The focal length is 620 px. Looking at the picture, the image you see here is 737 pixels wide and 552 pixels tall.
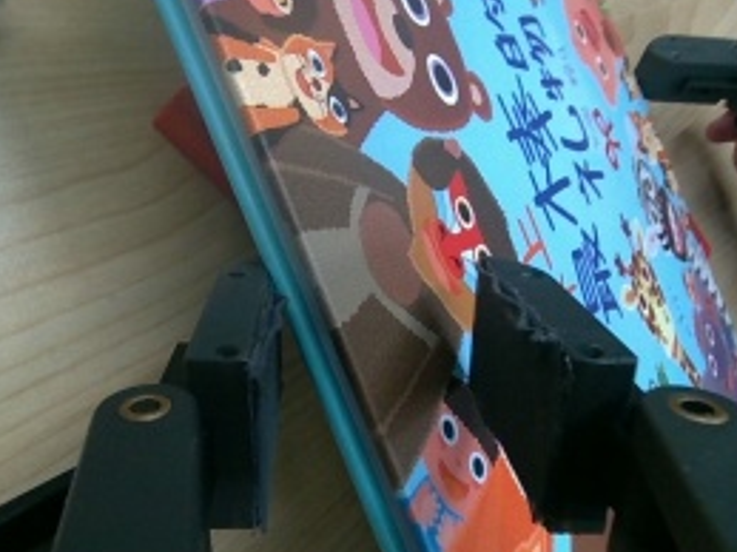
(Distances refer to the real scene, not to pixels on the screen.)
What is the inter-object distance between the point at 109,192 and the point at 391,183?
2.67 inches

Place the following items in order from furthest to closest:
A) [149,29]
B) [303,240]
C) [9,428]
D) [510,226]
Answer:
1. [510,226]
2. [149,29]
3. [9,428]
4. [303,240]

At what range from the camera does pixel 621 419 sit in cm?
7.9

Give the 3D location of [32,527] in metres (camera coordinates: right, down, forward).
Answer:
(-0.036, 0.027, 0.063)

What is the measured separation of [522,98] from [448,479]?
149mm

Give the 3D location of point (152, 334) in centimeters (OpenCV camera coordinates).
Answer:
(-5.2, 1.4, 14.5)

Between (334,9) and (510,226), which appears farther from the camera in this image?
(510,226)

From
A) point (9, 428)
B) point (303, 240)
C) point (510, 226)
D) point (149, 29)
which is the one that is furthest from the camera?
point (510, 226)

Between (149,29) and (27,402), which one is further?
(149,29)

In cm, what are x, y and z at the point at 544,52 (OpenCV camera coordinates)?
(6.4, -8.2, 23.4)

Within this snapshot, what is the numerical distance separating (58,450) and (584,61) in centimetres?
24.2

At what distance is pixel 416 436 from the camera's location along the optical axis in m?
0.10

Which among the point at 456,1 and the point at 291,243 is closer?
the point at 291,243

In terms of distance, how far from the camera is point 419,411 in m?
0.10

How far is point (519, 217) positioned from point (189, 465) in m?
0.14

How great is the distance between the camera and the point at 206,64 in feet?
0.31

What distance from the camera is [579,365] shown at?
0.08 m

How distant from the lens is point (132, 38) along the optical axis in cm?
15.4

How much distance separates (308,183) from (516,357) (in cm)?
4.2

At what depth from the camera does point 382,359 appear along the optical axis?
0.326 feet

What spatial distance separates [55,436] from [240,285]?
67mm

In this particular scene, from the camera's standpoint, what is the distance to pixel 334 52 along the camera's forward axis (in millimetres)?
127

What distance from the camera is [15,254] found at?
128mm
